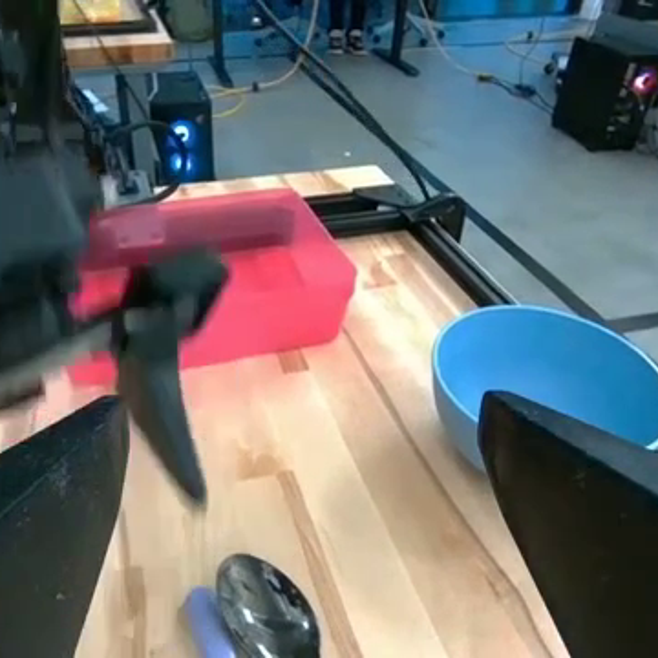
Would a small pan to the left move the bowl @ 534,353 closer to the edge of the picture?

Yes.

To tow the bowl @ 534,353 further from the centre of the photo, which side of it should the rope be tied to, left or right?

Right.

